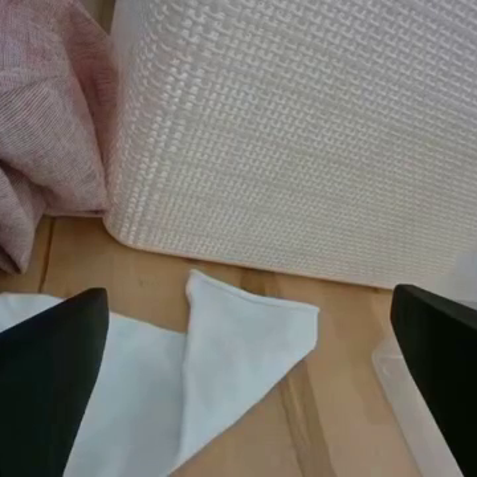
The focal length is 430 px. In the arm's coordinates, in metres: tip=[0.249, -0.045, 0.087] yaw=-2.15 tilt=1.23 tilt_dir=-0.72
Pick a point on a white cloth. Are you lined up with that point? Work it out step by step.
White cloth: at (195, 351)
Going straight down, the gripper lands at: (161, 449)
Offset right in the image ≈ 0.010 m
Offset up in the image ≈ 0.045 m
Image right, in the arm's axes = (cos(yaw), sin(yaw)) = (cos(-2.15), sin(-2.15)) = (-0.547, -0.837)
Image up, in the arm's axes = (-sin(yaw), cos(yaw)) = (0.837, -0.547)
Move = offset right · image right + offset up · image up = 0.010 · (-0.547, -0.837) + 0.045 · (0.837, -0.547) = (0.032, -0.033) m
Goal = tip + move = (0.249, -0.045) + (0.032, -0.033) = (0.281, -0.078) m
Distance to move = √(0.032² + (-0.033)²) = 0.046 m
Lined up (within 0.02 m)? 0.046 ≥ 0.02, so no
